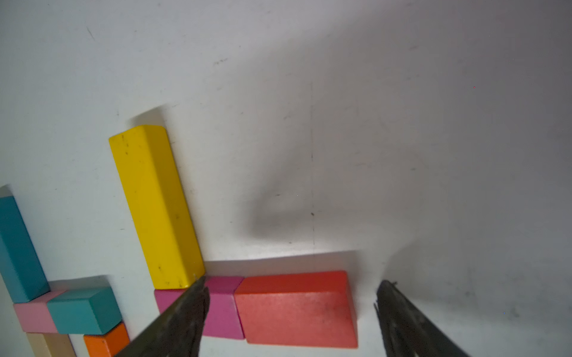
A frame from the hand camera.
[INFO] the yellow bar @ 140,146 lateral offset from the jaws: left 84 millimeters
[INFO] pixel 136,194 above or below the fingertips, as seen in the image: above
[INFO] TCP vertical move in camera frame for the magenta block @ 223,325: down
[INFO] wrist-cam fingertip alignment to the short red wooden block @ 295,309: left 0 millimeters, down 13 millimeters
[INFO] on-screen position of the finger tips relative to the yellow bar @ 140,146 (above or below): below
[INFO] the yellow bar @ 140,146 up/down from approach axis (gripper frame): up 54 millimeters
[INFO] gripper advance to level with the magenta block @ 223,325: 6 millimeters
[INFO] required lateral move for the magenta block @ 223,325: left
